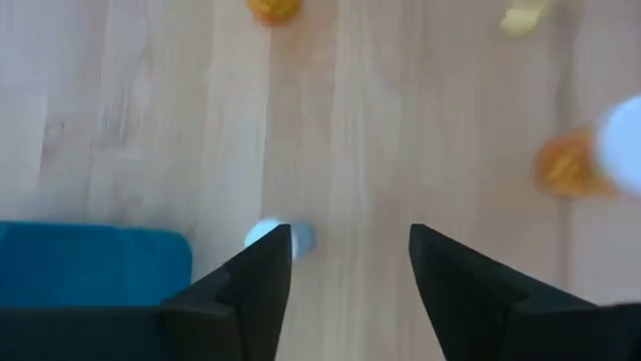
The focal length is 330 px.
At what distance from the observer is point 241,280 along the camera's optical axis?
6.8 cm

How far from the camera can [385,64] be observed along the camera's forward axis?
0.22m

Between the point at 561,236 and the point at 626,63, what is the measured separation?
0.364 feet

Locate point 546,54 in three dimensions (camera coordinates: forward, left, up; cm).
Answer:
(20.1, -14.0, 8.1)

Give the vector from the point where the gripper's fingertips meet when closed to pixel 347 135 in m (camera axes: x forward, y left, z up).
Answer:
(0.108, -0.006, 0.051)

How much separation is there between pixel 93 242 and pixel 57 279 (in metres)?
0.04

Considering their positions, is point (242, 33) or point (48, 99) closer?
point (242, 33)

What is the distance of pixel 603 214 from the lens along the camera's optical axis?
0.19 metres

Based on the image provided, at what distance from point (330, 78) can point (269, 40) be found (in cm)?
5.4

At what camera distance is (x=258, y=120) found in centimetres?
22.9

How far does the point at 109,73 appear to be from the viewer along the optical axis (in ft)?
0.83

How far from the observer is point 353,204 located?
213 millimetres

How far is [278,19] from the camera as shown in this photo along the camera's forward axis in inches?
8.97

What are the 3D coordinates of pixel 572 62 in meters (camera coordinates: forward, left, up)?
(0.198, -0.154, 0.075)

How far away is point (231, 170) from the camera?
22.9 centimetres

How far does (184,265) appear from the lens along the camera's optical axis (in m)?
0.22

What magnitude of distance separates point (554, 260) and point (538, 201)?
0.117 ft

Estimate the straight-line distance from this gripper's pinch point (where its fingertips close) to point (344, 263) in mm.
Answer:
106

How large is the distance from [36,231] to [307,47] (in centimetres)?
25.3

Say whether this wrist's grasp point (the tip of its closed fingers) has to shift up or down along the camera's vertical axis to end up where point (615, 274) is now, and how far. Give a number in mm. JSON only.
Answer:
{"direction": "down", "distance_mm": 33}

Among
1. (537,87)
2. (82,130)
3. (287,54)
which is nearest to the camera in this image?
(537,87)

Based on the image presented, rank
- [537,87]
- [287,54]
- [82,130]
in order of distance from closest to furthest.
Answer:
[537,87], [287,54], [82,130]

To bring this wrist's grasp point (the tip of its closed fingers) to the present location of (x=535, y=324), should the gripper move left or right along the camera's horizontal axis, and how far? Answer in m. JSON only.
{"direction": "right", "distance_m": 0.024}

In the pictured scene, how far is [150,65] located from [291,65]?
11.2cm

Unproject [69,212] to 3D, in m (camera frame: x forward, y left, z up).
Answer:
(0.247, 0.196, -0.022)

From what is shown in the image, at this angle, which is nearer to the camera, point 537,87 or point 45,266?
point 537,87

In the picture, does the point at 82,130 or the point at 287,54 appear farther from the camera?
the point at 82,130
